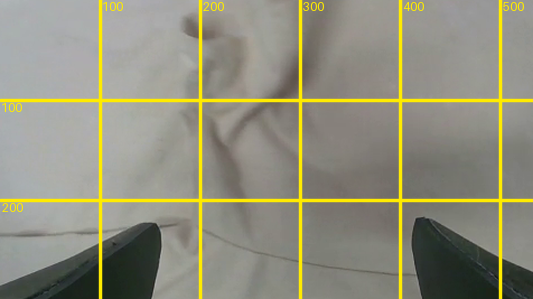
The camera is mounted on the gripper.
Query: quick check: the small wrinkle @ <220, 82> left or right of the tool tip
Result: Going by the photo, left.
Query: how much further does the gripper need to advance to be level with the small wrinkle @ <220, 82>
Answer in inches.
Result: I'd say 3.8 in.
